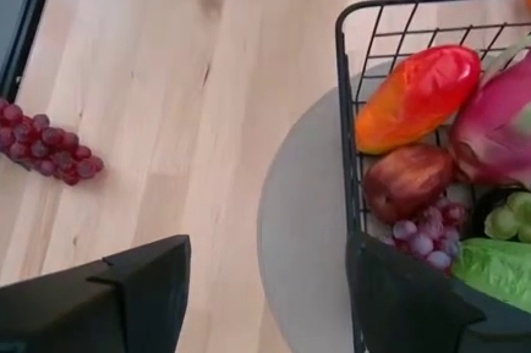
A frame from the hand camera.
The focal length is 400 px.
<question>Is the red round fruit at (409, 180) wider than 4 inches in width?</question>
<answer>no</answer>
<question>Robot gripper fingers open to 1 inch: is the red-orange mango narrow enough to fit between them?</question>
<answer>no</answer>
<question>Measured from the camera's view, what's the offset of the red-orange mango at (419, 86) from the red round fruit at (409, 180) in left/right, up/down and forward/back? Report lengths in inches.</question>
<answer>0.3 inches right, 2.9 inches up, 0.1 inches back</answer>
